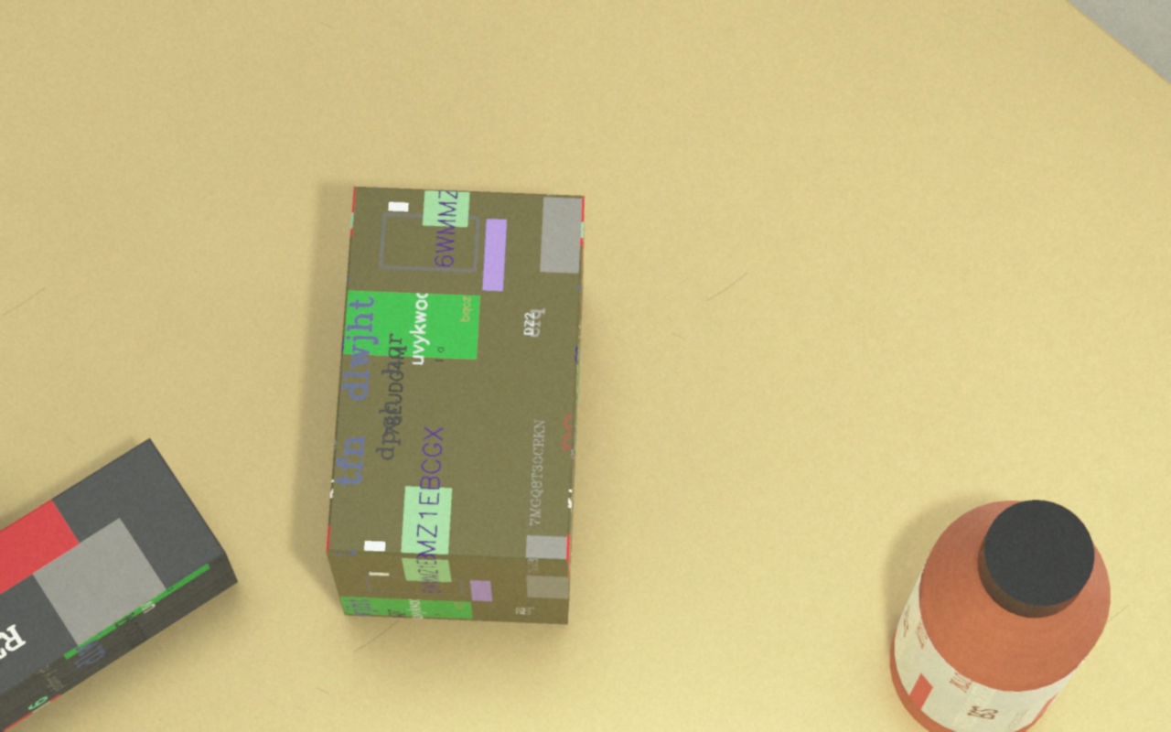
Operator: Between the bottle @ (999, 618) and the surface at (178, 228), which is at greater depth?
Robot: The surface at (178, 228) sits farther back.
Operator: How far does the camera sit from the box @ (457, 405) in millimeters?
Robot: 809 mm or so.
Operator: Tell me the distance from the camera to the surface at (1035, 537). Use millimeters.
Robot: It's about 742 mm away.
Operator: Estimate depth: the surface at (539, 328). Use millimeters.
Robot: I'd estimate 818 mm.
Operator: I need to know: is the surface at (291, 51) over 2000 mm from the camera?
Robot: no
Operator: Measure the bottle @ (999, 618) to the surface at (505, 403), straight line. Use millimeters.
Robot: roughly 160 mm
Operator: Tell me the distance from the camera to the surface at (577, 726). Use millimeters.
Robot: The camera is 851 mm from the surface at (577, 726).
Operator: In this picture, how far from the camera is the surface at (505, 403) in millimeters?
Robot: About 810 mm from the camera.
